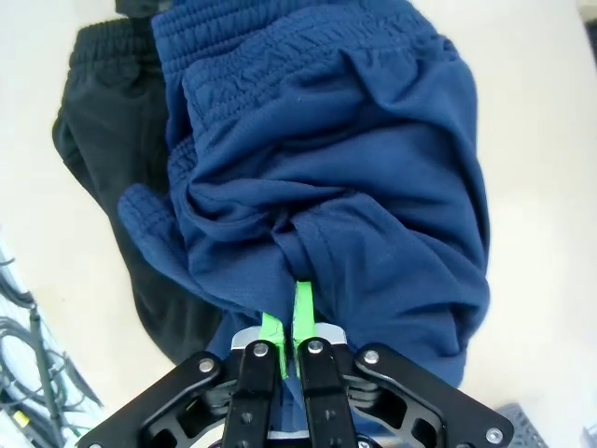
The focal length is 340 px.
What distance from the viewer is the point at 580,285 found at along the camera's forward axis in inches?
9.59

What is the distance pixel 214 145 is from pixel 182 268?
0.06 meters

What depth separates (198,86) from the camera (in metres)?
0.14

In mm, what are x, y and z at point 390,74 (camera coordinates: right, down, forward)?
(40, -69, 133)

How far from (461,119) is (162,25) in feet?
0.49

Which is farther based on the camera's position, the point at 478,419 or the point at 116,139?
the point at 116,139

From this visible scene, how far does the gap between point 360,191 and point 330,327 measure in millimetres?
57

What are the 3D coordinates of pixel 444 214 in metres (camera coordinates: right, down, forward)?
(0.065, -0.008, 0.142)

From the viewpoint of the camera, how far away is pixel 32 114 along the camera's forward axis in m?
0.23

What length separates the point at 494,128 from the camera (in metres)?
0.21

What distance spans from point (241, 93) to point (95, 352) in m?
0.31

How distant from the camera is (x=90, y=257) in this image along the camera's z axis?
0.865 feet

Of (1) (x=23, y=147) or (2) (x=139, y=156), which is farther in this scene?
(1) (x=23, y=147)

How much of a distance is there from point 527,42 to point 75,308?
0.47 metres

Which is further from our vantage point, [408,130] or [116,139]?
[116,139]

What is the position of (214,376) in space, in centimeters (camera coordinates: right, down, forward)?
(-2.6, 4.4, 9.6)

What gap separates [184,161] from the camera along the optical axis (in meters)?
0.17

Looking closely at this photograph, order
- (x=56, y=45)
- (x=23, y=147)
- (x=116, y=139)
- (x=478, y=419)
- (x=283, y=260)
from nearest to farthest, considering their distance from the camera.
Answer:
(x=478, y=419) → (x=283, y=260) → (x=116, y=139) → (x=56, y=45) → (x=23, y=147)

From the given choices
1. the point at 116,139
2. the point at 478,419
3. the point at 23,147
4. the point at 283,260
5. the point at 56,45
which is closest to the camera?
the point at 478,419

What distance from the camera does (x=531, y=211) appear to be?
0.748 feet

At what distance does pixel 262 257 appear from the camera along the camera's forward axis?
13.4 centimetres

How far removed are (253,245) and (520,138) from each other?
0.21 metres

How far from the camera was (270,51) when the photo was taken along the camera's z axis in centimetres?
13.6
